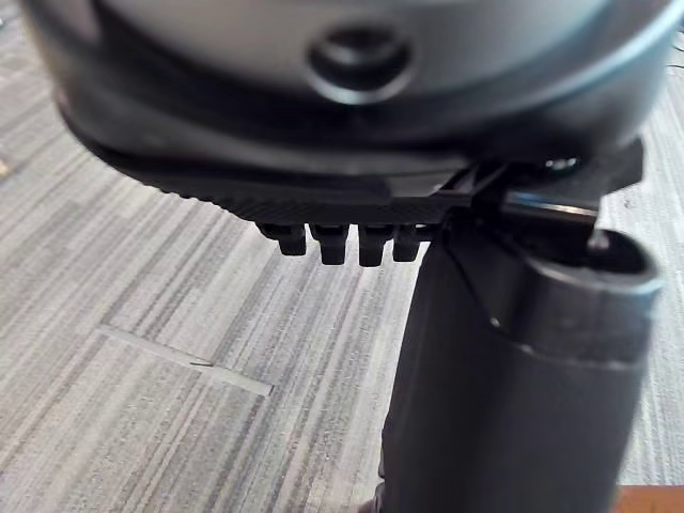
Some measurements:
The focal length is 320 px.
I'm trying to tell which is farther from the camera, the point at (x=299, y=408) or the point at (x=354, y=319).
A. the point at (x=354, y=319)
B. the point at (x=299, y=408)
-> A.
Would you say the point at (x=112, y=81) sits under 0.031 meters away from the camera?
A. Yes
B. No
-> B.
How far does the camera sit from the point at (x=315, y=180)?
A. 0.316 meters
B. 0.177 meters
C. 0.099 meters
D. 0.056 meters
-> D.
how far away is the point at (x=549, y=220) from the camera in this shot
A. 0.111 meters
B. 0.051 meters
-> B.
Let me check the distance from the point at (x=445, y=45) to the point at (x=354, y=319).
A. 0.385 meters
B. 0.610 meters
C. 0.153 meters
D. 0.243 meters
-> B.
